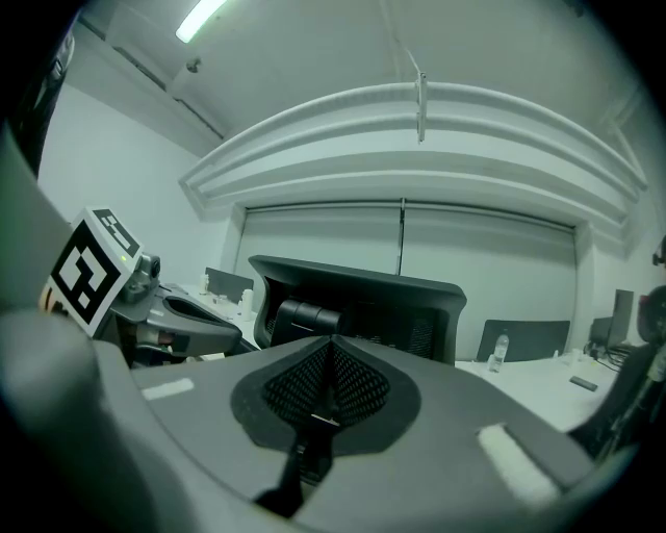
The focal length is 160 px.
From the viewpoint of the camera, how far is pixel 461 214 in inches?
35.80

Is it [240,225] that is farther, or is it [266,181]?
[240,225]

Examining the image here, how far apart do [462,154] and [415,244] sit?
2.178 feet

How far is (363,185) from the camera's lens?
3.381ft

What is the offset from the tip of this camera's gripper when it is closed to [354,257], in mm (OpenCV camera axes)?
(160, -92, 1062)

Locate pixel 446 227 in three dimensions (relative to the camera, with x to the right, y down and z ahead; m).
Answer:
(0.785, -0.245, 0.943)

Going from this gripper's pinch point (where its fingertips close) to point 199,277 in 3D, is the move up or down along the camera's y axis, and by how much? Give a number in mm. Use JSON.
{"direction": "down", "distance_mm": 127}

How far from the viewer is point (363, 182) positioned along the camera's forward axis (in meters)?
1.033

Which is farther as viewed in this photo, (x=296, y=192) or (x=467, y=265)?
(x=296, y=192)

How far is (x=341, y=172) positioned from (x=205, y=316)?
1256mm

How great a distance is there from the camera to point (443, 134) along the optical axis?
734 mm

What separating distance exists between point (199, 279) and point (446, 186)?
2579 mm

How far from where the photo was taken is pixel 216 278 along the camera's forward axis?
1.269 meters

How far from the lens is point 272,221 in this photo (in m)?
1.527

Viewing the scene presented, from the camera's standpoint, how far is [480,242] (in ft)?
2.755

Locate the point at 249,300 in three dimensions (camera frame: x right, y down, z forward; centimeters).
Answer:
(-53.5, 23.8, 91.2)

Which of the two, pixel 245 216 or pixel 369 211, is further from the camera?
pixel 245 216

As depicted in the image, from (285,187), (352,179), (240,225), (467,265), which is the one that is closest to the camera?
(467,265)

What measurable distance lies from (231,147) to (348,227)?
1139 millimetres

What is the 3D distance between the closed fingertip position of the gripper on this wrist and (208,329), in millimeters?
106

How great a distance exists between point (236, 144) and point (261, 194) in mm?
535

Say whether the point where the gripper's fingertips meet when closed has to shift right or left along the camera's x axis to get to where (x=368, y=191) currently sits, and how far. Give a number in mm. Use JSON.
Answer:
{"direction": "right", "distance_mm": 261}

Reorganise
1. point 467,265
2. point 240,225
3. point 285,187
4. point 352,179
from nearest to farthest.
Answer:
point 467,265 < point 352,179 < point 285,187 < point 240,225

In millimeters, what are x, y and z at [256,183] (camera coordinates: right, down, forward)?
(-796, -814, 1427)

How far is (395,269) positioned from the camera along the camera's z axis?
3.437 ft

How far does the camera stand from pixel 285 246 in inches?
55.66

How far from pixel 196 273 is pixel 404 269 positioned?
7.590ft
